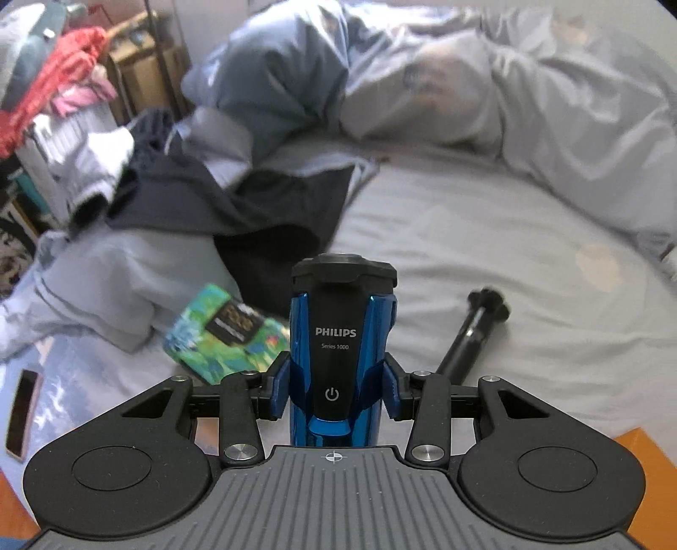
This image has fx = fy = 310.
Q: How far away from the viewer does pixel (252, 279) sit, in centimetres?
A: 34.7 centimeters.
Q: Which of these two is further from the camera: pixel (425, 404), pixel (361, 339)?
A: Pixel (361, 339).
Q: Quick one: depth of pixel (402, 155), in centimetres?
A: 53.6 centimeters.
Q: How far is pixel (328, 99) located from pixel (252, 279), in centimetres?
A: 39.3 centimeters.
